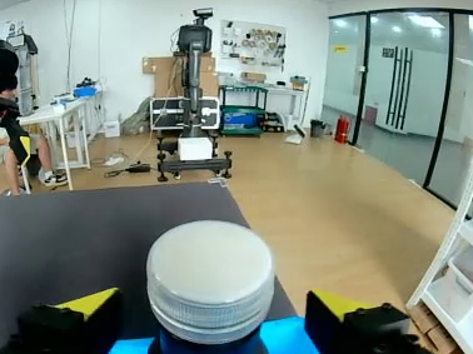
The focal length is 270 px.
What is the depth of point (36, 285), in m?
0.283
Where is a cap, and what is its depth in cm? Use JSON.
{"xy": [208, 268], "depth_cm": 6.9}
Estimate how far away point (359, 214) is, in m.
2.065
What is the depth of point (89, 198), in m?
0.501
